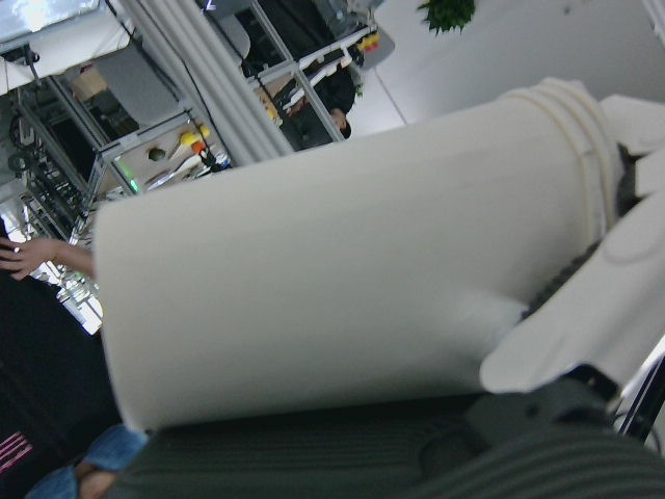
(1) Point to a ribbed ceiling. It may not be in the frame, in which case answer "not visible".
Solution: not visible
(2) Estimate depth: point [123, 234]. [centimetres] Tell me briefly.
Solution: Roughly 10.8cm from the viewpoint.
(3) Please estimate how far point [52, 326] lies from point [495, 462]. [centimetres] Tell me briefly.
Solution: Approximately 120.1cm.
